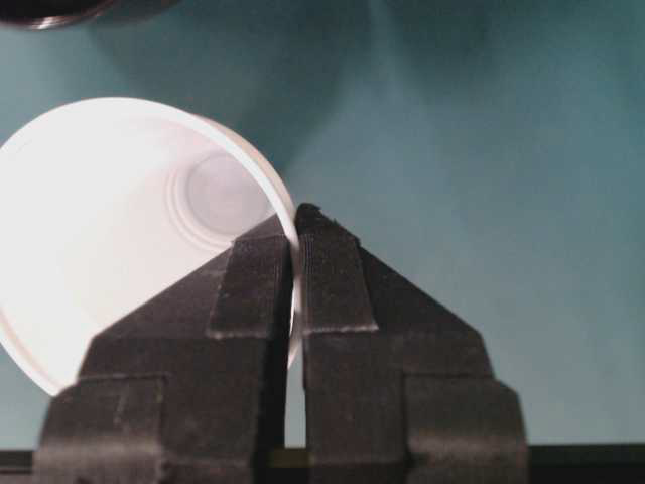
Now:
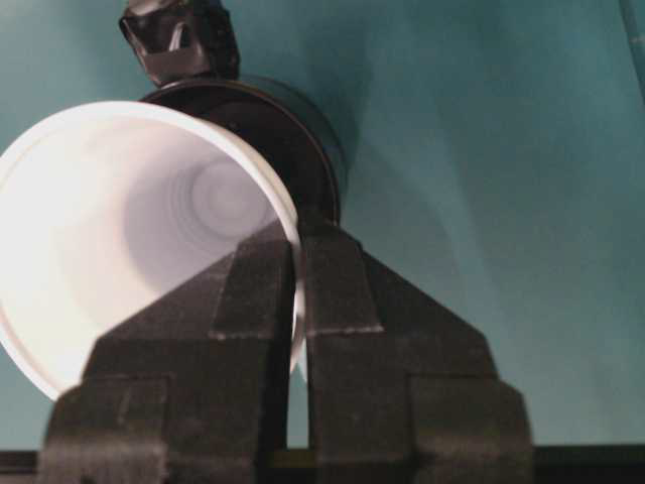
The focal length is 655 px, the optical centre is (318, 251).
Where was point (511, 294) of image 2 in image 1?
[477, 56]
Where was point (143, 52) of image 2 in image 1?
out of view
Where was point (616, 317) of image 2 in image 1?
[603, 82]
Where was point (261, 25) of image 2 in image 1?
out of view
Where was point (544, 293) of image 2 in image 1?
[517, 53]
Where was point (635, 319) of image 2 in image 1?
[626, 84]
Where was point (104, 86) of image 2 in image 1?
out of view
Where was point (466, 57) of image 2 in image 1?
out of view
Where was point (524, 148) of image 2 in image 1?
out of view
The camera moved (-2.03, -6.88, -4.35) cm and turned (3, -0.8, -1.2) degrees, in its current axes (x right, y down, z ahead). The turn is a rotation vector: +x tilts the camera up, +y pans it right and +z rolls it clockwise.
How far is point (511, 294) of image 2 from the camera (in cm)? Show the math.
Match in image 1: (477, 56)
Lens distortion: small
Without the rotation = (477, 56) rotated by (-3, 0.8, 1.2) degrees = (488, 96)
Shift in y = 96 − 294 = -198 px
Pixels from centre = 96 − 251 = -155 px
Depth = (focal length × move down − pixels from centre × move ahead) / shift = (655 × (-6.88) − (-155) × (-4.35)) / (-198) = (-4506.4 − 674.25) / (-198) = -5180.65 / (-198) = 26.2 cm
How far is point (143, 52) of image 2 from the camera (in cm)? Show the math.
Match in image 1: out of view, so can't triangulate
Depth by eye ≈ 17.5 cm
